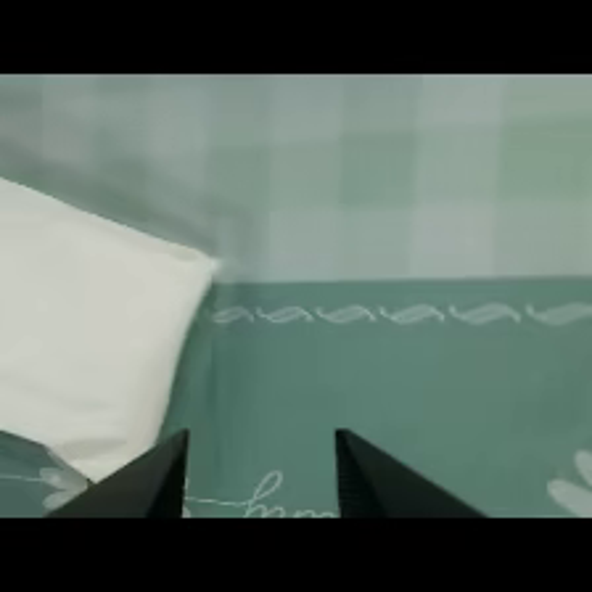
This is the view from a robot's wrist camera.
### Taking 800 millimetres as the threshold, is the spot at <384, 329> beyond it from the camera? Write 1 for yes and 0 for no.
0

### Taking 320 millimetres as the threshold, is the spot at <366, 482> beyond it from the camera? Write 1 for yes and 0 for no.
0

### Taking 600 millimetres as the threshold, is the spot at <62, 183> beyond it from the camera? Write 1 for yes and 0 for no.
0

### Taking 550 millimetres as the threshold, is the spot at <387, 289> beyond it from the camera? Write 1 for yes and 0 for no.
0

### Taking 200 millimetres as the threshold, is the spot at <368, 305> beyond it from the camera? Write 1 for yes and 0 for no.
1

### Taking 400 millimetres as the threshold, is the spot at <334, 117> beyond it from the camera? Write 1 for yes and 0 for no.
0

